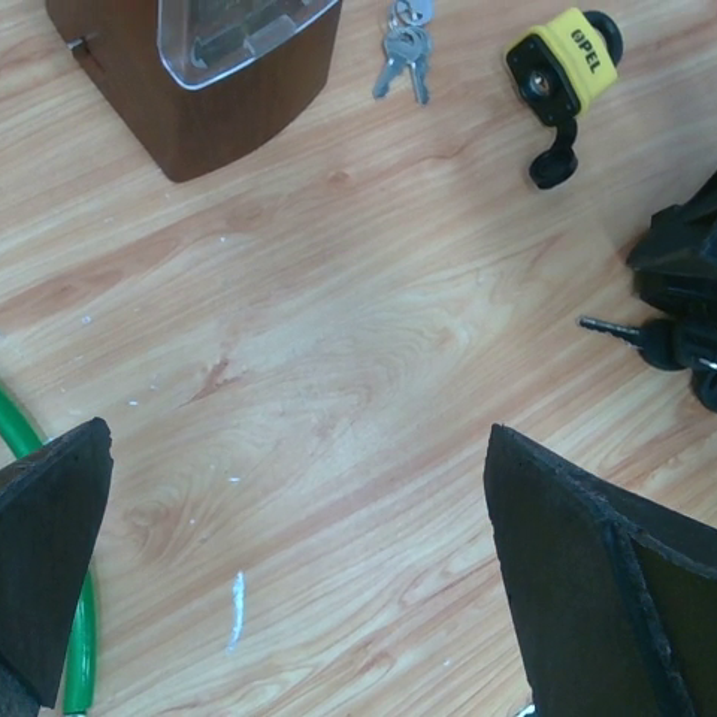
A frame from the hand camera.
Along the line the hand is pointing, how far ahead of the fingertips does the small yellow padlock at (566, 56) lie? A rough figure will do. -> That'd be 9in.
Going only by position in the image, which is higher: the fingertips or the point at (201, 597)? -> In the image, the fingertips appear higher than the point at (201, 597).
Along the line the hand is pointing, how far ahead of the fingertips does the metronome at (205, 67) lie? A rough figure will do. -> That'd be 6in.
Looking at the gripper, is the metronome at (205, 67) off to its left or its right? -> Left!
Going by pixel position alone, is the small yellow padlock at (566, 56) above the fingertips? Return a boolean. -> True.
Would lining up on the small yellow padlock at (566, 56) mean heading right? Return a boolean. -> True
